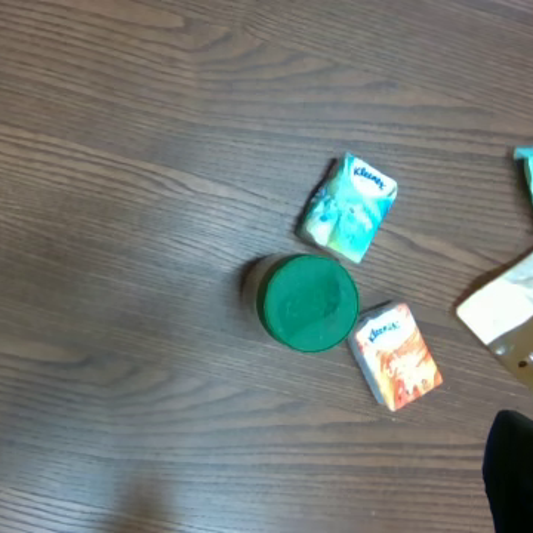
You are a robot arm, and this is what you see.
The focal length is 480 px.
Q1. sideways offset the green-lidded can vs gripper
In meters, please. Reply in plain English.
A1. For the fingers to line up with the green-lidded can, the hand should shift 0.061 metres to the right.

Q2. Where does the teal packet located at 351,202 sit laterally compared with the fingertips (meters)? Reply in plain English.
A2. To line the gripper up with the teal packet located at 351,202, it needs to move 0.110 metres to the right.

